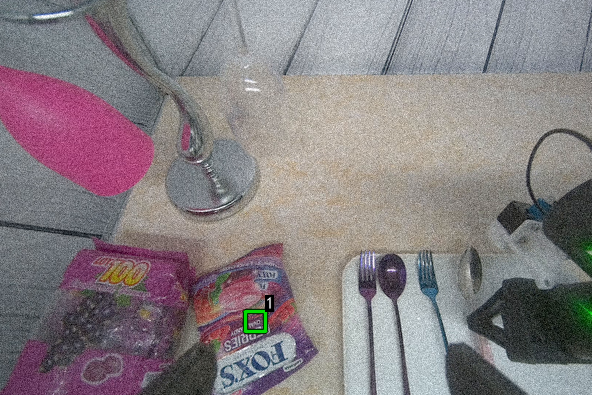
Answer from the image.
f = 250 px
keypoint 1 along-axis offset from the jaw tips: 14.1 centimeters
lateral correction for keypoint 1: Left
